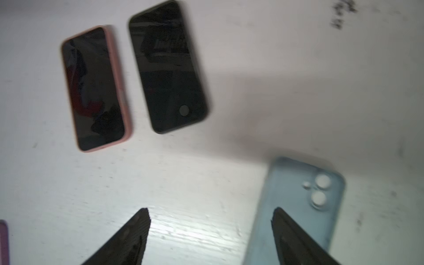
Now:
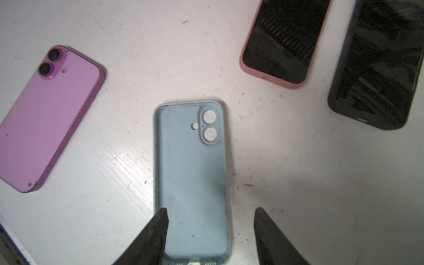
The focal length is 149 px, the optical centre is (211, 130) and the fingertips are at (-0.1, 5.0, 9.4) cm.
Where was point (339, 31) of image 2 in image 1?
[135, 70]
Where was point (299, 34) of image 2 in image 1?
[105, 99]
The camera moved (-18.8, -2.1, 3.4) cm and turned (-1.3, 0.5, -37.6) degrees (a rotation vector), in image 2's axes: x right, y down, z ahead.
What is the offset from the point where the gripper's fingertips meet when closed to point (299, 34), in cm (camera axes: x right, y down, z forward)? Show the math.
In image 1: (105, 99)
Lens distortion: small
Corrected for the turn = (105, 99) rotated by (1.3, -0.5, 37.6) degrees = (145, 36)
Disparity in x = 145 - 299 = -154 px
Pixels from centre = 145 - 211 = -66 px
Depth = (focal length × move right - pixels from centre × move ahead) / disparity = (149 × (-18.8) - (-66) × 3.4) / (-154) = (-2801.2 - (-224.4)) / (-154) = -2576.8 / (-154) = 16.7 cm
Right of the camera ≈ 9.9 cm
Down from the camera ≈ -10.0 cm
Offset = (right, down, depth) - fingertips = (9.9, -10.0, 16.7) - (-0.1, 5.0, 9.4) = (10.0, -15.0, 7.3) cm
Between the fingers? no
